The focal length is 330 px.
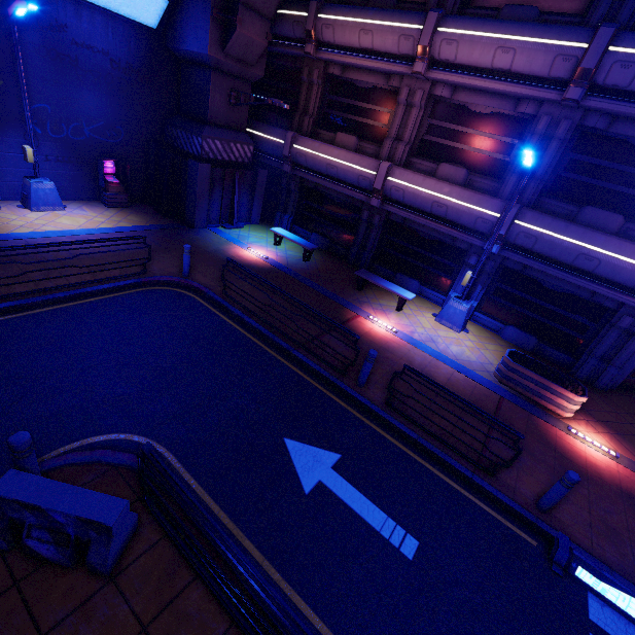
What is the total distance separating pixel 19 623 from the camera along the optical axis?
11.8 feet

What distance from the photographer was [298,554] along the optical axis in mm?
4972

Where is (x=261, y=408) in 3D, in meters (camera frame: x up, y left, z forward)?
(-1.96, 1.20, 7.19)

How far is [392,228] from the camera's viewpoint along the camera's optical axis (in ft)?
48.4

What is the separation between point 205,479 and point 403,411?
4.64 m

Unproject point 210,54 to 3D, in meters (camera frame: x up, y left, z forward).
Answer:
(9.94, 4.02, 12.34)

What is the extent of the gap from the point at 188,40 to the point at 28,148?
7.09m

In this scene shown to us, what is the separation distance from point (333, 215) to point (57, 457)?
14.2 meters

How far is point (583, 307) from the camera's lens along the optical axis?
11458 mm

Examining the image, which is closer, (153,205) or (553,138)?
(553,138)

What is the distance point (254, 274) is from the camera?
941cm

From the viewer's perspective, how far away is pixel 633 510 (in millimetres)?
7034

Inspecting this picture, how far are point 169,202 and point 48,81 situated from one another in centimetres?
540

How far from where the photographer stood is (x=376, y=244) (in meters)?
15.1

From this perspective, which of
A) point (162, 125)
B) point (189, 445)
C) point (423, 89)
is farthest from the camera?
point (162, 125)

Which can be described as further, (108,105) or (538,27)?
(108,105)

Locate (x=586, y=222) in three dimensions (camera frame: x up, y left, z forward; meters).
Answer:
(3.07, -8.67, 10.49)

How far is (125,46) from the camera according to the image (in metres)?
12.8

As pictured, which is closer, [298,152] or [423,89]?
[423,89]

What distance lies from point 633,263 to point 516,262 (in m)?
3.20

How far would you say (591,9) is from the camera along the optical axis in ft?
29.8

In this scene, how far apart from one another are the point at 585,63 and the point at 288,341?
11.1 meters

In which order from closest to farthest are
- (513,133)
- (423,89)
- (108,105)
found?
(513,133)
(423,89)
(108,105)
